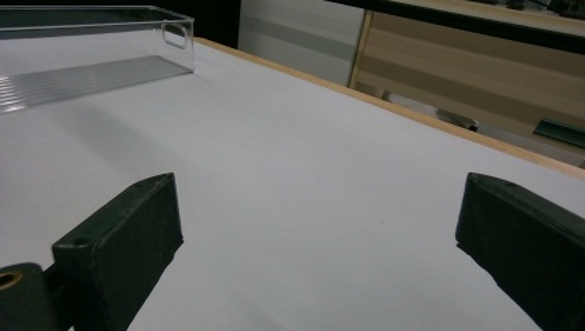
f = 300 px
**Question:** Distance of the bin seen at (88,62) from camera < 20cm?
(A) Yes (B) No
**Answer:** B

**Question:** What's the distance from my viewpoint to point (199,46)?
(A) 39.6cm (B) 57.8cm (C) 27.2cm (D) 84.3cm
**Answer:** B

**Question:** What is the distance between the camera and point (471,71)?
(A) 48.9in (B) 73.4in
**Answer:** A

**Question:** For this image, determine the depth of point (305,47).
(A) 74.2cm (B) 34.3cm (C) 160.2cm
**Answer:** C

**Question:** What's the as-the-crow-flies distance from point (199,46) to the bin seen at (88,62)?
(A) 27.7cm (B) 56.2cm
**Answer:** A

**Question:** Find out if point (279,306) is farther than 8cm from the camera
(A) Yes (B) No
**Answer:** A

